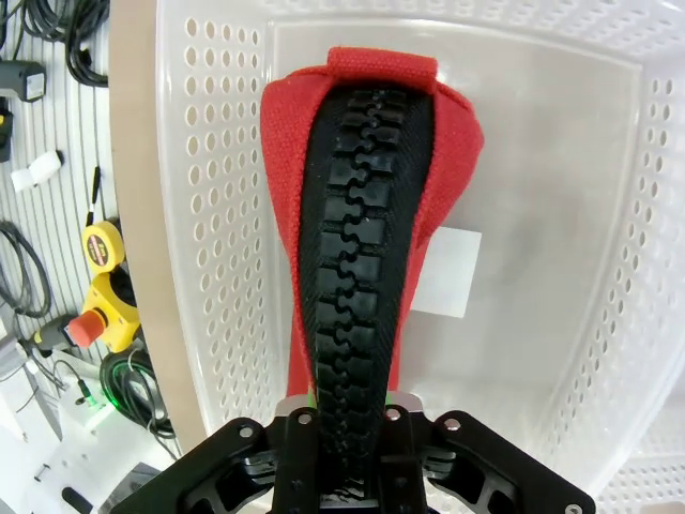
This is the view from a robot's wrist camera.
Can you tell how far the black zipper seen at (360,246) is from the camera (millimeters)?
75 millimeters

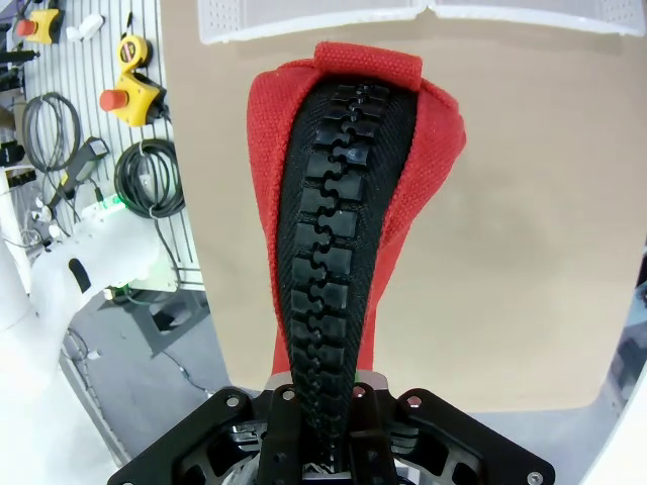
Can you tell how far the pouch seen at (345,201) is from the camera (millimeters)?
73 millimeters

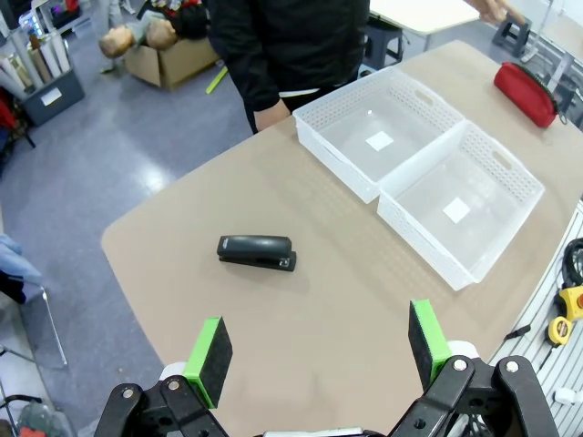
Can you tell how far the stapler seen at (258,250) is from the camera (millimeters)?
471 millimeters

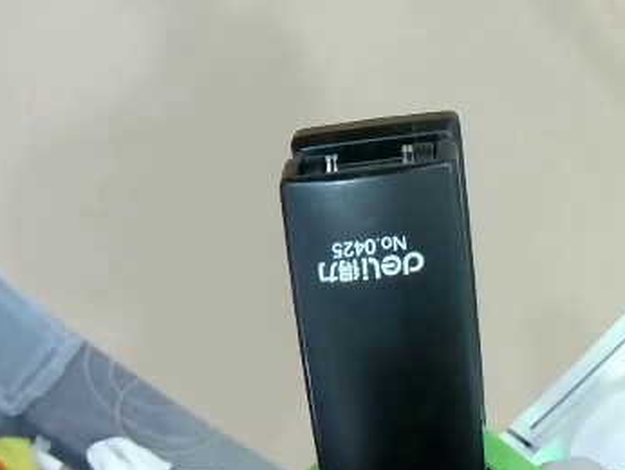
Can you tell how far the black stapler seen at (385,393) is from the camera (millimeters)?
103 millimeters

